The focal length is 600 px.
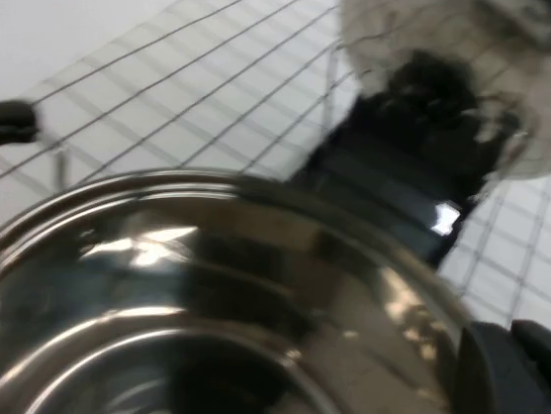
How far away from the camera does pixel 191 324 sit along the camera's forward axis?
33.5 cm

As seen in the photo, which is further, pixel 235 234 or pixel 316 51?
pixel 316 51

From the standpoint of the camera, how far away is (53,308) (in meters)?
0.295

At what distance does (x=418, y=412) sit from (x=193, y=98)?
39.4cm

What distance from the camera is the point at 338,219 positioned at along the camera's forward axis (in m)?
0.305

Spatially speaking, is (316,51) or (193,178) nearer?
(193,178)

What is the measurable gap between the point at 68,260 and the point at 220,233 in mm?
75

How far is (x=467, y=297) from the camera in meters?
0.488

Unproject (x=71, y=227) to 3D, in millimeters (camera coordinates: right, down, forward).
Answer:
(-95, 10, 280)

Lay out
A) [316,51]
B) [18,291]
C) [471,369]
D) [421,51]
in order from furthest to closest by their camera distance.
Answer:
[316,51]
[421,51]
[18,291]
[471,369]

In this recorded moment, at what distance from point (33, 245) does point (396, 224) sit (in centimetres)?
31.9

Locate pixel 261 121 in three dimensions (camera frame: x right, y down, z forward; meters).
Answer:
(-0.014, -0.084, 0.588)

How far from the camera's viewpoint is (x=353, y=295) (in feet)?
1.009

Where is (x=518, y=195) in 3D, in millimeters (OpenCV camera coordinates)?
(247, -11, 612)

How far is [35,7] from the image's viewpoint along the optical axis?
462 millimetres

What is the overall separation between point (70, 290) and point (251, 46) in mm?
453

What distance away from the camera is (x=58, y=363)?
0.305 m

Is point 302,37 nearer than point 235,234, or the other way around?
point 235,234

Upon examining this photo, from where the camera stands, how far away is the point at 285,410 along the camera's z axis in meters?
0.322

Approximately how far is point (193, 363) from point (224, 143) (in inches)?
10.30

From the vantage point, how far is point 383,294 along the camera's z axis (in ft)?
0.985

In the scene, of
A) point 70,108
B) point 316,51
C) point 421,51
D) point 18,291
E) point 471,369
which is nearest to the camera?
point 471,369

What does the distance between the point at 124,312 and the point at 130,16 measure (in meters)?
0.372
